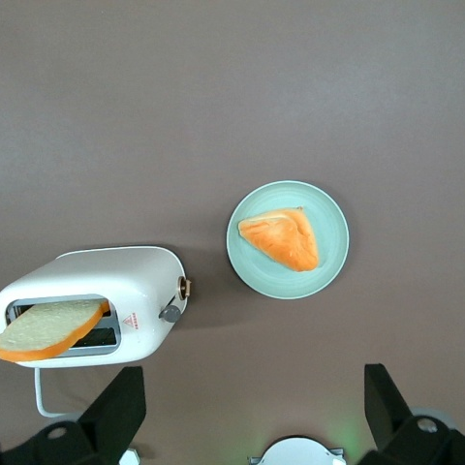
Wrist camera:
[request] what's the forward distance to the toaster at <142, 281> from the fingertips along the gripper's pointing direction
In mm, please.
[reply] About 343 millimetres.
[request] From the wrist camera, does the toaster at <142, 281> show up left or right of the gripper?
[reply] Left.
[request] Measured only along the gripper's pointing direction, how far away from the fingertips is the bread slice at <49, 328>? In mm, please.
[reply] About 287 millimetres.
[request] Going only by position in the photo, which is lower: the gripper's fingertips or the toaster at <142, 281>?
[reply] The gripper's fingertips.
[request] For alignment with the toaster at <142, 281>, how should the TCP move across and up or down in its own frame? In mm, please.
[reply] Left 179 millimetres, down 56 millimetres.
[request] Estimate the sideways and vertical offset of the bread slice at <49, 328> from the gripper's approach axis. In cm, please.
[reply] Left 27.6 centimetres, down 10.2 centimetres.
